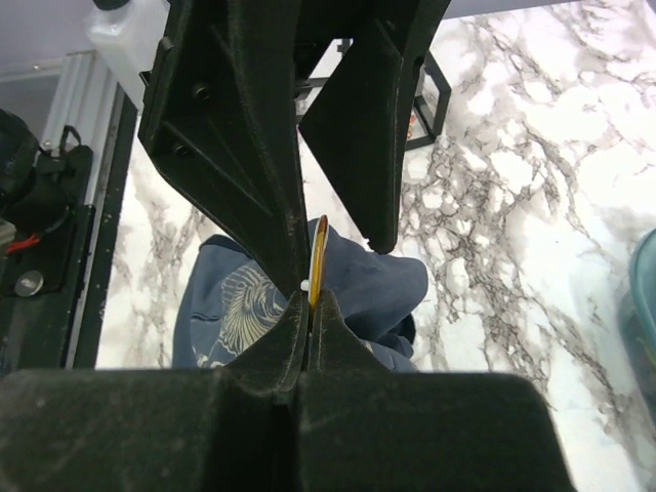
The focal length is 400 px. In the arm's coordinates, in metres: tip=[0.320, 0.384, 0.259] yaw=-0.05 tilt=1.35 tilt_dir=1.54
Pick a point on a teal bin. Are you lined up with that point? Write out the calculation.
Teal bin: at (639, 304)
Where the gripper would land if lowered vertically: (314, 301)
Offset right in the picture ≈ 0.222 m
Offset up in the picture ≈ 0.045 m
Picture right, in the arm's axes = (cos(yaw), sin(yaw)) = (cos(-0.05), sin(-0.05)) = (0.999, -0.050)
Picture up, in the arm's axes = (-sin(yaw), cos(yaw)) = (0.050, 0.999)
Move = offset right × picture right + offset up × picture up = 0.222 × (0.999, -0.050) + 0.045 × (0.050, 0.999) = (0.224, 0.034) m
Goal = tip + move = (0.320, 0.384) + (0.224, 0.034) = (0.544, 0.418) m
Distance to move = √(0.224² + 0.034²) = 0.227 m
Lined up (within 0.02 m)? 0.227 ≥ 0.02, so no
